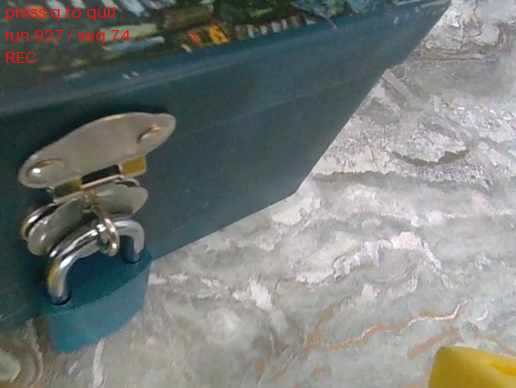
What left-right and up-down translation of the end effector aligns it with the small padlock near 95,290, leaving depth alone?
left 1.0 in, up 0.6 in

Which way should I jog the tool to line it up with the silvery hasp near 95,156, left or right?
left

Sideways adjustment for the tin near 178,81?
left 0.2 in

